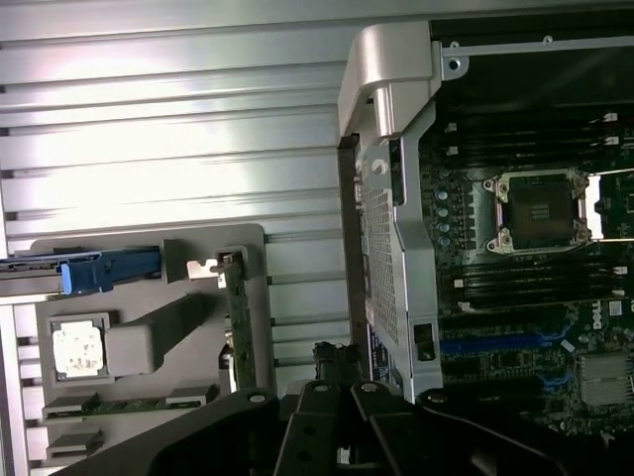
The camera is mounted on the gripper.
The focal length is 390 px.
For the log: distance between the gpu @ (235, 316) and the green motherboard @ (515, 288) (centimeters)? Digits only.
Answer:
25.0
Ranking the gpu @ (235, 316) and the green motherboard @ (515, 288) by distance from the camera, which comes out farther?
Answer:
green motherboard
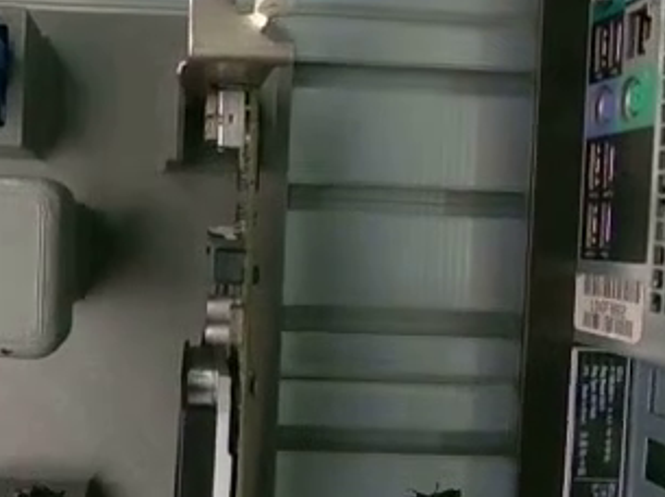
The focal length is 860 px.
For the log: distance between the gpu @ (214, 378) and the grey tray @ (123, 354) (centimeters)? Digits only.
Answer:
7.6
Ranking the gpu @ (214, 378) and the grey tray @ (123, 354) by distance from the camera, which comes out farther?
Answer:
grey tray
